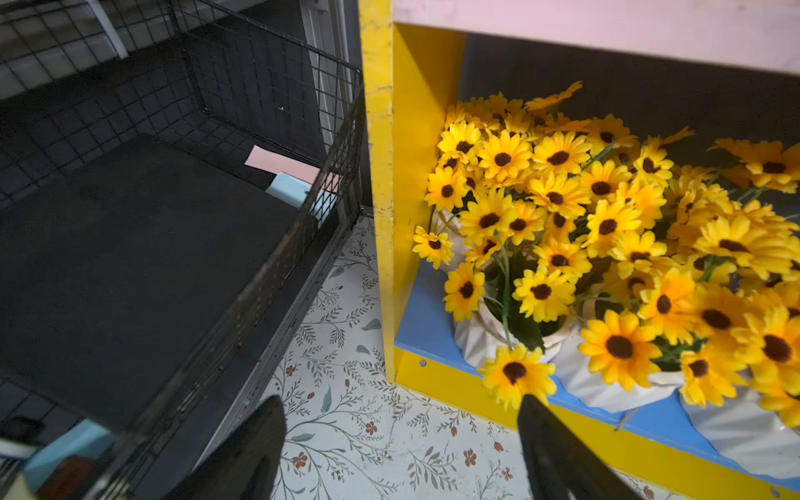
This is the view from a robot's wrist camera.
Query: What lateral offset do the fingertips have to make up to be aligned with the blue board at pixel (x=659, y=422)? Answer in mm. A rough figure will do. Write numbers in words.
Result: two hundred twenty-nine millimetres to the right
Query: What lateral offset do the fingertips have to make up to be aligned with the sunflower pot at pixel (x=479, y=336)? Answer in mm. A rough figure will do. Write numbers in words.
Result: sixty-seven millimetres to the right
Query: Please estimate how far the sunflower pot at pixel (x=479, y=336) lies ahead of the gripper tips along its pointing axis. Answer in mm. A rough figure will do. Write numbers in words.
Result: one hundred seventeen millimetres
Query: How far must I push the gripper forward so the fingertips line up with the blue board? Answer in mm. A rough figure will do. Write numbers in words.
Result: ninety-three millimetres
